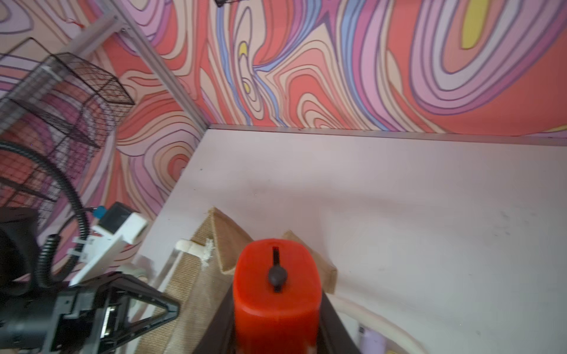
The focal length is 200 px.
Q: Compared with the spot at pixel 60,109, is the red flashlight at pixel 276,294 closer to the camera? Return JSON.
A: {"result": true}
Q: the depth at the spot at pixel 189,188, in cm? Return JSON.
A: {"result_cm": 64.7}
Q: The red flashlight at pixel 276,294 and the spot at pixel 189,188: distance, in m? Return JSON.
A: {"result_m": 0.641}
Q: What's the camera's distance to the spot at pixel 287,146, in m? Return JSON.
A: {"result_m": 0.614}
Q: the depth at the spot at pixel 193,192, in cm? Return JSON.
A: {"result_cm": 63.6}
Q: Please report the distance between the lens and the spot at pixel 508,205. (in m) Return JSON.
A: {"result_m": 0.369}
